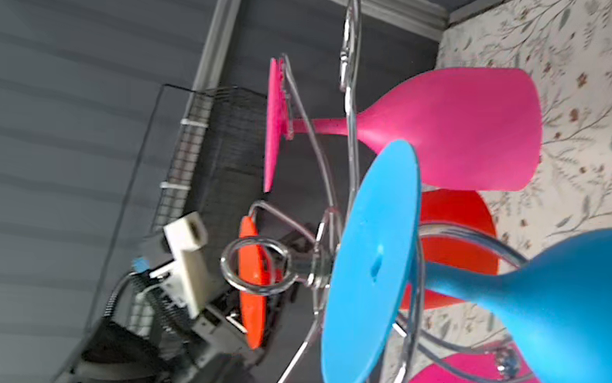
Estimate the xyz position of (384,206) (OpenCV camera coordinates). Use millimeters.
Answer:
(27, 5, 181)

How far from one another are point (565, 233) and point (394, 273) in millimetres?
457

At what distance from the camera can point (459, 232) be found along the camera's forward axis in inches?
12.48

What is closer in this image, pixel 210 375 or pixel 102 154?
pixel 210 375

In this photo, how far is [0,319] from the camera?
0.839 metres

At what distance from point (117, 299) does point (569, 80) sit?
0.523m

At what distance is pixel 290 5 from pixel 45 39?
1.130ft

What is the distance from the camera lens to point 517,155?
0.313 m

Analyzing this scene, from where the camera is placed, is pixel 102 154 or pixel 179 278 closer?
pixel 179 278

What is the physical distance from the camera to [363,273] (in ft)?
0.608

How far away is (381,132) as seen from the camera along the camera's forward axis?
1.086 ft

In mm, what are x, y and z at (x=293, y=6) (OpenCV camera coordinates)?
(-20, -300, 904)

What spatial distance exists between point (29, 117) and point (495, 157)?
0.704m

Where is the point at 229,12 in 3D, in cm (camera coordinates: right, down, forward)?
(-11.7, -27.0, 86.3)

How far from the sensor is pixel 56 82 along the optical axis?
83.3 cm

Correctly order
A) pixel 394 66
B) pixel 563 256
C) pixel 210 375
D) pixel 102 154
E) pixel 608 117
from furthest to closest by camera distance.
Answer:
1. pixel 394 66
2. pixel 102 154
3. pixel 608 117
4. pixel 563 256
5. pixel 210 375

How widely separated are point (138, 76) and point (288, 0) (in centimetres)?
25.7

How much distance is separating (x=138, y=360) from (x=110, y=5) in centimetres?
51.8

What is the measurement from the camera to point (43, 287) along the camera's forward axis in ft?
2.777

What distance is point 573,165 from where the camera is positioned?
0.537 metres

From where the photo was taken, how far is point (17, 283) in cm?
83.9

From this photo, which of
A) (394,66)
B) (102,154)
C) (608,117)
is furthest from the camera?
(394,66)

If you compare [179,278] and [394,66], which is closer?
[179,278]
